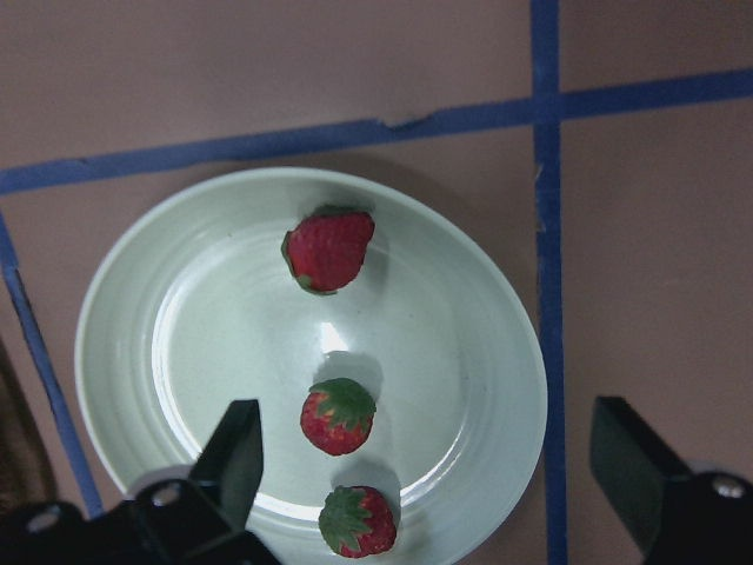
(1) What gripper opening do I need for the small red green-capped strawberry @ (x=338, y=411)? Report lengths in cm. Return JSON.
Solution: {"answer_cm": 2.9}
